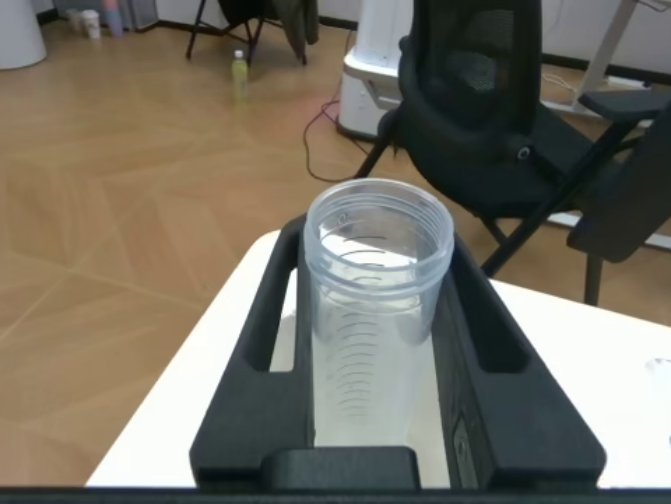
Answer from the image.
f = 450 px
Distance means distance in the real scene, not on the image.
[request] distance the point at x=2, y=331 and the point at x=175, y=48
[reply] The point at x=175, y=48 lies at a distance from the point at x=2, y=331 of about 1.833 m.
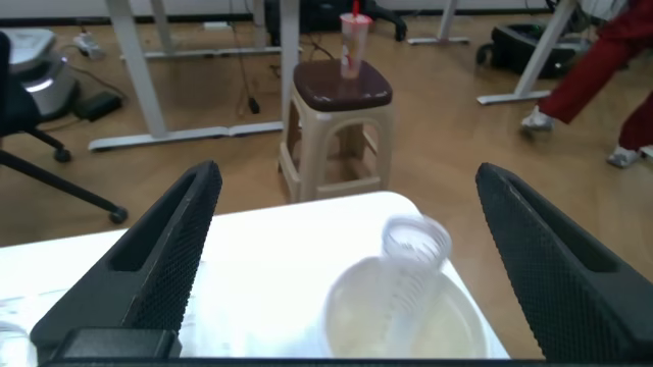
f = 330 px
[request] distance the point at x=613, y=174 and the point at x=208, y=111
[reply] The point at x=208, y=111 lies at a distance from the point at x=613, y=174 of about 2.007 m.
